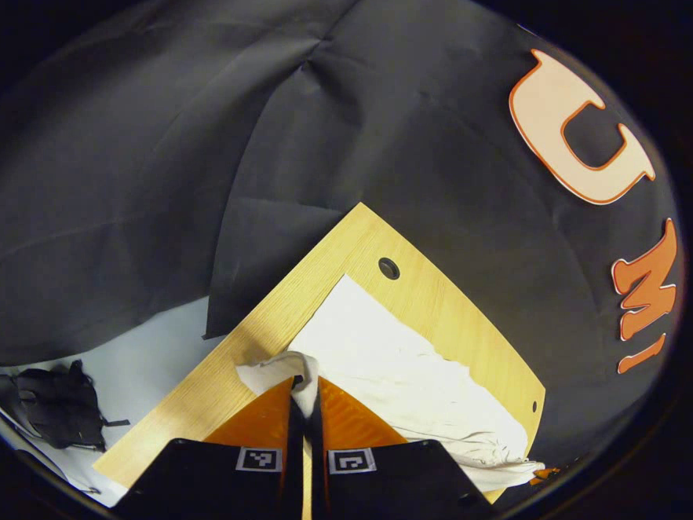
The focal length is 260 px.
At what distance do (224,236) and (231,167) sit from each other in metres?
0.199

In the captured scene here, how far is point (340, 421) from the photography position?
85 mm

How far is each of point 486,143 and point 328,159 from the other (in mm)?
322

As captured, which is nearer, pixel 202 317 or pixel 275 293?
pixel 275 293

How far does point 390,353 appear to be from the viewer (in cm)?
38.1

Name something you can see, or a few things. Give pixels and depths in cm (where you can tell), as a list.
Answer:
- dark bag (56, 401)
- wooden table (432, 299): 55.0 cm

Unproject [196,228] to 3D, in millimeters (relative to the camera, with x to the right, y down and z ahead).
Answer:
(-327, -83, 479)

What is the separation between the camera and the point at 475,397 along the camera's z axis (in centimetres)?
42.1

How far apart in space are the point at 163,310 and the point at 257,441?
0.884m

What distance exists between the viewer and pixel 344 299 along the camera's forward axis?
0.407 meters

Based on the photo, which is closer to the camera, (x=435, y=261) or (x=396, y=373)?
(x=396, y=373)

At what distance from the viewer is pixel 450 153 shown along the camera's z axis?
1.370ft

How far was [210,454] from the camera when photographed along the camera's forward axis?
0.153ft

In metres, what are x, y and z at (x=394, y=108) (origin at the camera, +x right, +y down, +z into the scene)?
(0.099, -0.309, 0.374)

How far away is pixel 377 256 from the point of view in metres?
0.539

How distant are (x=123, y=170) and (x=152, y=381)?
85.4 centimetres

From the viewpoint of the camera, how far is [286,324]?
1.084 feet

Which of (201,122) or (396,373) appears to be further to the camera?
(396,373)
